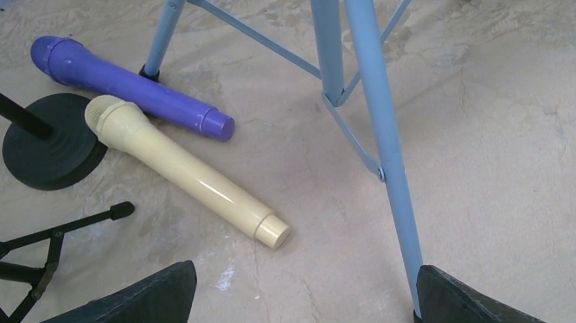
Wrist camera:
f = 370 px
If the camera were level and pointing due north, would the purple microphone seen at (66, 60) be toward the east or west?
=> west
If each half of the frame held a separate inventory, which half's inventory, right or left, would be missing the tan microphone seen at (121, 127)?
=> right
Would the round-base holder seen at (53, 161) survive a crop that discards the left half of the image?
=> no
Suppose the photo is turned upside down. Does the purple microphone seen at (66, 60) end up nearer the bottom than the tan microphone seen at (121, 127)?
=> yes
